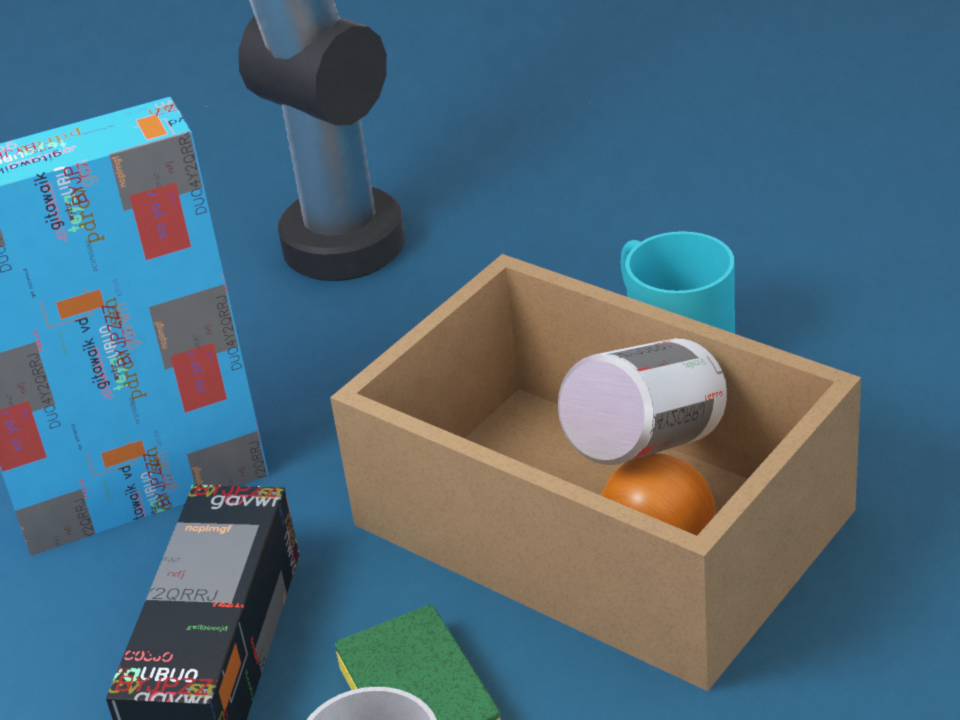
Is the box at column 114, row 329 in front of the spot at column 336, row 279, as seen from the camera? Yes or no? Yes.
The spot at column 601, row 240 — depth, in inches? Just the number. 61.2
Is the gap between the camera and the can at column 641, row 400 smaller than 30 inches? Yes or no? No.
The spot at column 138, row 262 — depth, in inches? Just the number. 47.2
i need the depth for the spot at column 14, row 284
Measure in inches. Just the number. 46.1
How far is the box at column 114, row 329 located from the can at column 641, row 400, in inches? Just the number. 14.5
Please tell me the depth of the spot at column 743, row 544 as seen from the camera. Measure in inches. Just the number. 43.5
What's the camera depth reading for the spot at column 731, row 338, in inches? Just the number. 48.3
